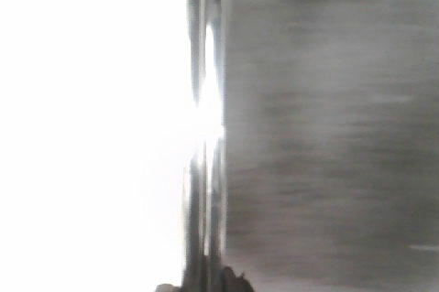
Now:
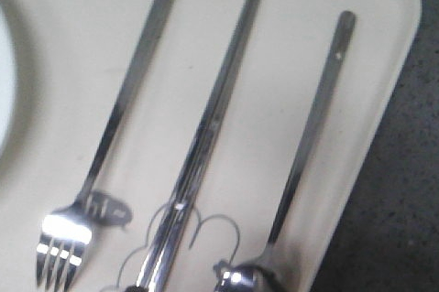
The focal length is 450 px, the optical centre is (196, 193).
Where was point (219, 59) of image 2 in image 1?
out of view
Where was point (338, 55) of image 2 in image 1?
out of view
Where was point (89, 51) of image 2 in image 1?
out of view
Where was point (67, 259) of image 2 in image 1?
out of view
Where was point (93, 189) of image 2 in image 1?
out of view
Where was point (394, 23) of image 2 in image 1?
out of view
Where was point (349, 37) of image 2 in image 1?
out of view
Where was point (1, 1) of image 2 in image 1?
out of view
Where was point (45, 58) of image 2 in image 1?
out of view
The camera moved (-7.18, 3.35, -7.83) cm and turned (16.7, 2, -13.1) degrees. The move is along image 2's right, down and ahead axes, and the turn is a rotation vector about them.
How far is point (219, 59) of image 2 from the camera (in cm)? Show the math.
Same point in image 1: out of view, so can't triangulate
Depth ≈ 24.2 cm
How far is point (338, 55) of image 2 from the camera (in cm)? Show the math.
Same point in image 1: out of view, so can't triangulate
Depth ≈ 23.7 cm
